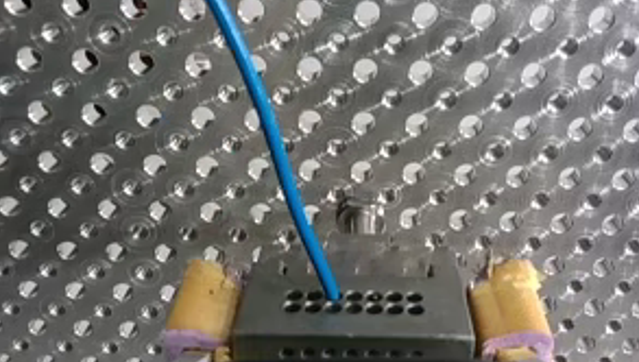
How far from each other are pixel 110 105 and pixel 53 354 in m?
0.126

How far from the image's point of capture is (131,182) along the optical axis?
10.25 inches

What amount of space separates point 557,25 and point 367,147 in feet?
0.258

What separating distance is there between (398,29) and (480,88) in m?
0.037

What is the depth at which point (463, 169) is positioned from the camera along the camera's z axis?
0.249m

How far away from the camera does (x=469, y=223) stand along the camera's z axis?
25.9 cm

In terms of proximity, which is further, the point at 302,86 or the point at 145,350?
the point at 145,350

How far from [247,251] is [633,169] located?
0.154 metres

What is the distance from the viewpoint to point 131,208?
264mm

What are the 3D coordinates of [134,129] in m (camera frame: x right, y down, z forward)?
(-0.069, -0.019, 0.249)

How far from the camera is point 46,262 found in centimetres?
27.8

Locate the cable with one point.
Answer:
[264,103]

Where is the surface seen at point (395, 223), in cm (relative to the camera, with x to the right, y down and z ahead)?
(3.0, 1.7, 26.0)

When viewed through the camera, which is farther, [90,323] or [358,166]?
[90,323]

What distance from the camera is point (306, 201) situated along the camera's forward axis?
0.258 meters

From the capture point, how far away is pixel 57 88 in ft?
0.803

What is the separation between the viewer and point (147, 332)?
0.953 ft

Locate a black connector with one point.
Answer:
[352,317]

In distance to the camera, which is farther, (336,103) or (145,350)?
(145,350)
